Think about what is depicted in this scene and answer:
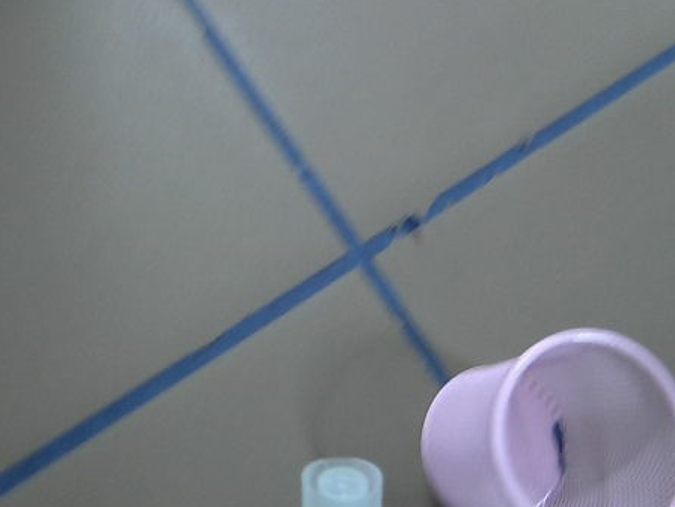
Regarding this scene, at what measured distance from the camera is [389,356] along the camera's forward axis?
15.28 inches

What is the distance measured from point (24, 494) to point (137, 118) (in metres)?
0.209

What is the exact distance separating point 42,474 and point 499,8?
0.392m

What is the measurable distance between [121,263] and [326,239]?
4.50 inches

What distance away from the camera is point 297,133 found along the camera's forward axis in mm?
415

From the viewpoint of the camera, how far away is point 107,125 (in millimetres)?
391

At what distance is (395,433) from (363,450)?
2.0cm

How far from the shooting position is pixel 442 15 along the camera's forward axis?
1.508 ft

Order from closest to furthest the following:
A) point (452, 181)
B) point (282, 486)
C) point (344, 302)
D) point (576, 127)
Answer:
point (282, 486)
point (344, 302)
point (452, 181)
point (576, 127)

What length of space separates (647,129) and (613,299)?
4.73 inches

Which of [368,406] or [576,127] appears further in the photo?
[576,127]

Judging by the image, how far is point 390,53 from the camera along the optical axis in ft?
1.455

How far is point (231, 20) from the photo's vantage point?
1.398 ft

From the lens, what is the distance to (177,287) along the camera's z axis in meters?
0.374

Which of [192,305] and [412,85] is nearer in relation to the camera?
[192,305]

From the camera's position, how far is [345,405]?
0.375 m

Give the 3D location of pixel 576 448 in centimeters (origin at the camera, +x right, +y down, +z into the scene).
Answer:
(12.4, 10.2, 37.2)

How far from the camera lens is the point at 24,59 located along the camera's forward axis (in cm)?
39.1

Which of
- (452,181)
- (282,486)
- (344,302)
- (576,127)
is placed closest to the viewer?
(282,486)

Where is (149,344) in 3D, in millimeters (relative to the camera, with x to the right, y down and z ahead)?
(-99, 48, 362)

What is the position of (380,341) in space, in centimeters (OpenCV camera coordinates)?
(2.4, 4.9, 38.9)

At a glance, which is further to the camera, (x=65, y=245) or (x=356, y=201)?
(x=356, y=201)
